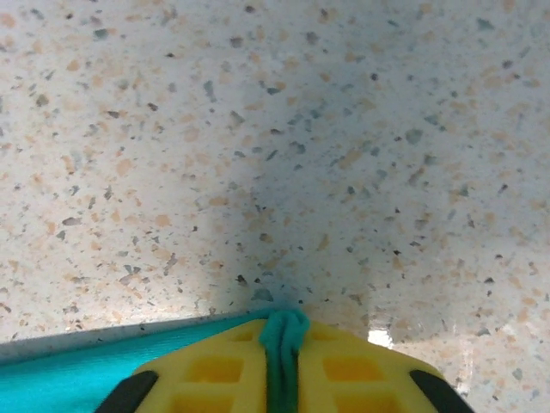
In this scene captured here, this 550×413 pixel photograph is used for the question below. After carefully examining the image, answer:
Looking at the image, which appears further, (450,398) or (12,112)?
(12,112)

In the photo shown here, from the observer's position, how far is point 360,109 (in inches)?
2.98

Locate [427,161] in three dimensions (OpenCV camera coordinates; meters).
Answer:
(0.035, -0.011, 0.078)

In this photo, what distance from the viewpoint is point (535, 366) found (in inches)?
3.59

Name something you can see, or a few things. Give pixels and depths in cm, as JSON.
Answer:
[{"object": "t-shirt", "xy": [70, 379], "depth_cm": 9.8}]

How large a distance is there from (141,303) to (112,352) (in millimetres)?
18

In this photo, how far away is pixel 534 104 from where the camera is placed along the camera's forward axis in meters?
0.073

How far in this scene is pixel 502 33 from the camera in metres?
0.070

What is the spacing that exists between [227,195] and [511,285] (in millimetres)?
76

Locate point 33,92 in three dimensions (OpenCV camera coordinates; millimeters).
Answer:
(-58, -28, 79)

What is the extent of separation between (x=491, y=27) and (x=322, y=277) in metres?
0.067

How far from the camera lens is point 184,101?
77mm

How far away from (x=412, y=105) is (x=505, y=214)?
35 mm

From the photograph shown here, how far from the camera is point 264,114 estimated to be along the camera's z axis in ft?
0.253

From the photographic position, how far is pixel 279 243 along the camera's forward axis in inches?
3.38

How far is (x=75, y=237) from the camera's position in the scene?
0.292 ft
